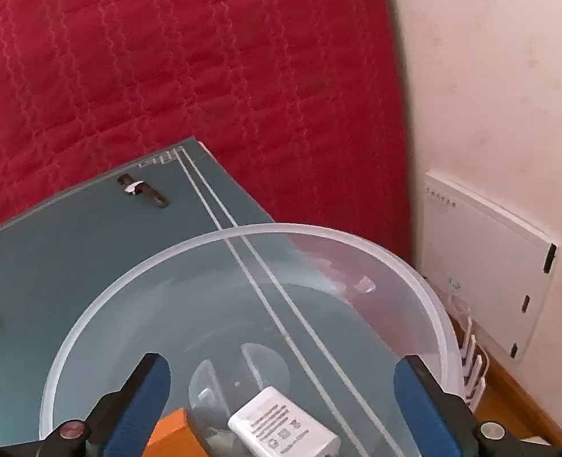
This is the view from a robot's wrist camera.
Query: I need to know which of the spot at [300, 388] and the spot at [60, 115] is farther from the camera.
Result: the spot at [60, 115]
Query: what depth is the spot at [89, 23] at
Result: 0.49 m
Query: Which has more distance from the camera: the spot at [304, 198] or the spot at [213, 238]?
Result: the spot at [304, 198]
Query: In the actual world, the spot at [120, 16] is how far from the spot at [304, 198]?
Result: 0.55 m
Query: Work out how far the spot at [210, 8] is from the camera's viewpoint.
Result: 0.56 m
Query: Give the depth of the spot at [120, 16] relative to the camera.
Result: 0.51 m
